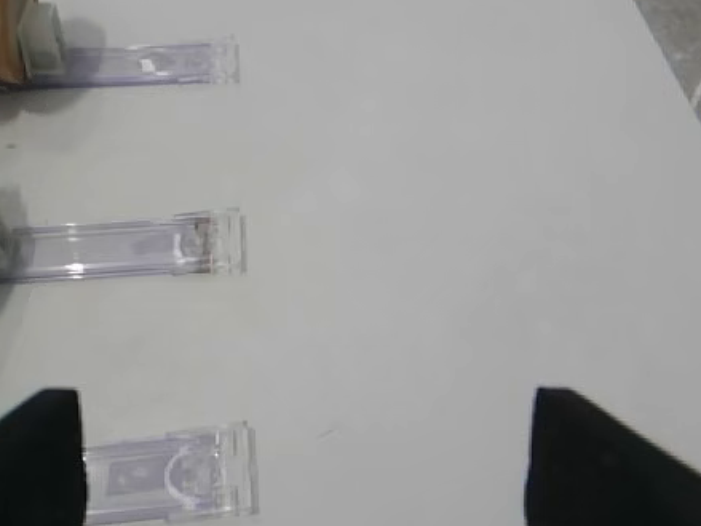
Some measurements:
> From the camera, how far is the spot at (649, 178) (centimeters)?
About 44.8 cm
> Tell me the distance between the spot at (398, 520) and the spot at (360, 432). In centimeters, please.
About 4.2 cm
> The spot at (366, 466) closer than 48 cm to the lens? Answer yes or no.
Yes
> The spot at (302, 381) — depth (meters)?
About 0.359 m
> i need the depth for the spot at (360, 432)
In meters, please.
About 0.345 m
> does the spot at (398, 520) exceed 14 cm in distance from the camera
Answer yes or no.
Yes
